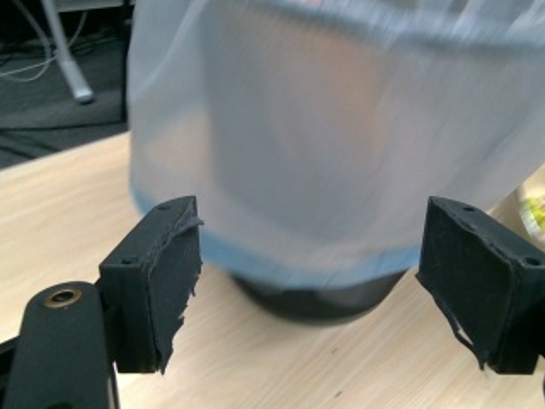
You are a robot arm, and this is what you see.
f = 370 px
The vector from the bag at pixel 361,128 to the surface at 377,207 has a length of 5.0 cm.
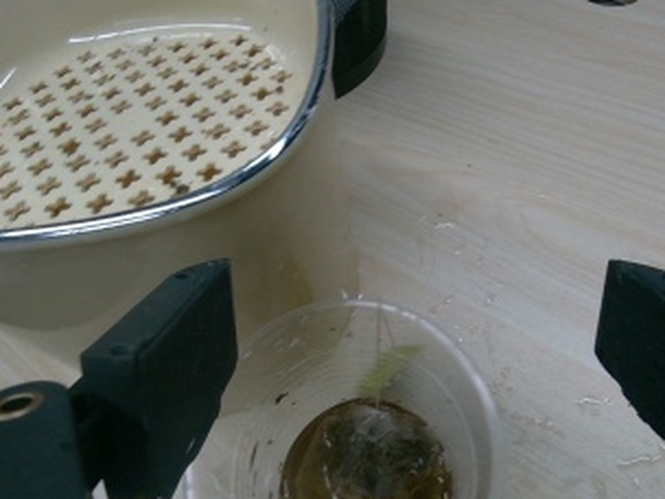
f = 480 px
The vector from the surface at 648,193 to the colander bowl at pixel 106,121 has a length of 26.3 cm.
